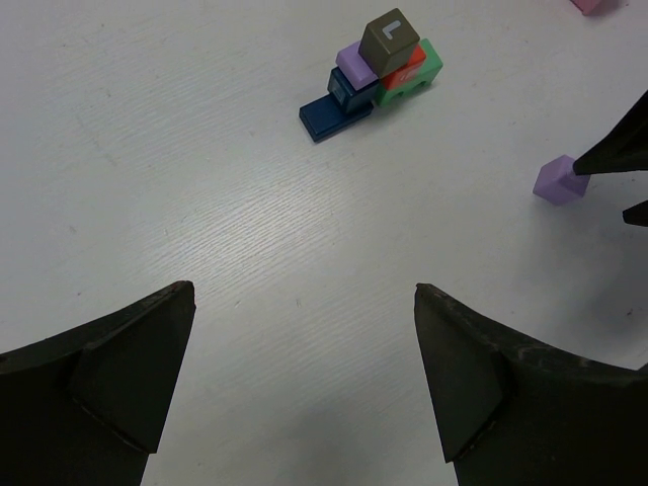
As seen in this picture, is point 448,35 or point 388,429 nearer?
point 388,429

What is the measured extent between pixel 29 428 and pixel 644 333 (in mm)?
454

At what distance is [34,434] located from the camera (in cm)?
6.7

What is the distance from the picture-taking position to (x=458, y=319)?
0.347ft

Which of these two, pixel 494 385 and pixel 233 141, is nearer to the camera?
pixel 494 385

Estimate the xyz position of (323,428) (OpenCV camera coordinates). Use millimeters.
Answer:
(6, 144, 313)

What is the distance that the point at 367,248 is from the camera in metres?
0.341

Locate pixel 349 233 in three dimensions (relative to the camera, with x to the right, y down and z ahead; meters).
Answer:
(0.029, -0.011, 0.341)

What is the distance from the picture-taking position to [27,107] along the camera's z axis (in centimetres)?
32.9

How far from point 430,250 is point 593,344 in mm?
169

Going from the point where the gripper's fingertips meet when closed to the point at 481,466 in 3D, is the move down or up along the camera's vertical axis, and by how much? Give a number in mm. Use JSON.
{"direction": "down", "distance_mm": 33}

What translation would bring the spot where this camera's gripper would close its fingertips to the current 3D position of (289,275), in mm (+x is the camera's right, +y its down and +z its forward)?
(-17, 7, 180)

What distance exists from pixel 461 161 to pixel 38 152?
14.33 inches

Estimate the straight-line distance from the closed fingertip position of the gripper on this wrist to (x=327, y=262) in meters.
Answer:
0.186

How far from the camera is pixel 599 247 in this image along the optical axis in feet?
1.198

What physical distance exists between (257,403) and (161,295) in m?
0.214

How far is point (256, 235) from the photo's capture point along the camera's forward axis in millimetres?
333

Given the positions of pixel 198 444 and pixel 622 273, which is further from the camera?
pixel 622 273

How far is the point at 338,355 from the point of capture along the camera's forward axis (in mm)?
324

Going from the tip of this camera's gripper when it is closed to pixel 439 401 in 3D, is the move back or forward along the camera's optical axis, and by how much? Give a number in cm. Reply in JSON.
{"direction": "back", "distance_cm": 2.9}

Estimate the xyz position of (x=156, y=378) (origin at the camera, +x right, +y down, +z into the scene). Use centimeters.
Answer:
(-4.7, 3.9, 11.6)

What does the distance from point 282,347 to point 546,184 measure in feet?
0.887

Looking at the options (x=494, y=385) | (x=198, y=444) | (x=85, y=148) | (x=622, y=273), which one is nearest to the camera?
(x=494, y=385)

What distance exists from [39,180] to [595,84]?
0.522m

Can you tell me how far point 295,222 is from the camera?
0.338 m

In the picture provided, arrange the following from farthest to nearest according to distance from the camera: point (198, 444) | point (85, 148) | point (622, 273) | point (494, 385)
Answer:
point (622, 273) → point (85, 148) → point (198, 444) → point (494, 385)

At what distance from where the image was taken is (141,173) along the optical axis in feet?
1.084
